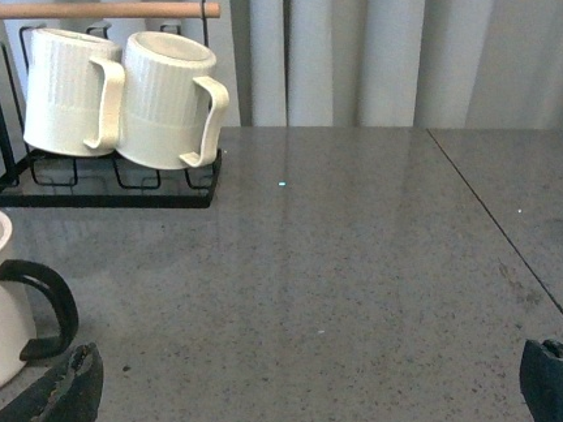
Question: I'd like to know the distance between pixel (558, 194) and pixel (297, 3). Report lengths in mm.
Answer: 378 mm

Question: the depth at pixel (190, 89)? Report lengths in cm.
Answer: 42.5 cm

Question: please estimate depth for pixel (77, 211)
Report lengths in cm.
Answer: 48.9 cm

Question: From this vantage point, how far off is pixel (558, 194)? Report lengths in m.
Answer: 0.539 m

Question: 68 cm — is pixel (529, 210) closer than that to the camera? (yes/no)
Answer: yes

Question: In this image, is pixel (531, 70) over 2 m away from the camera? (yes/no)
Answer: no

